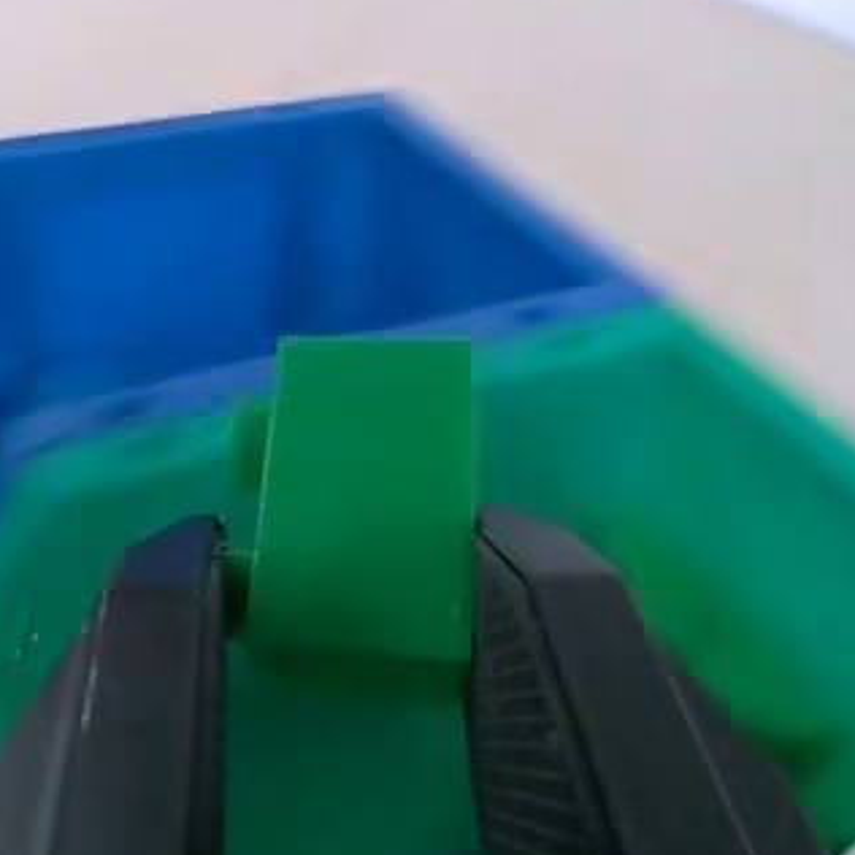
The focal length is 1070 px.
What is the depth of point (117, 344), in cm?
30.2
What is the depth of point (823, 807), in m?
0.193
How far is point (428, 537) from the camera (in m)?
0.091
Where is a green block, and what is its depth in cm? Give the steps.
Location: (358, 504)
Endpoints: (260, 497), (473, 508)
Span in the image = √((473 − 260)² + (508 − 497)²) = 213 px
Real span ≈ 1.9 cm
Distance from the camera = focal length × real span ÷ span in the image = 1070 × 1.9 ÷ 213 = 9.5 cm
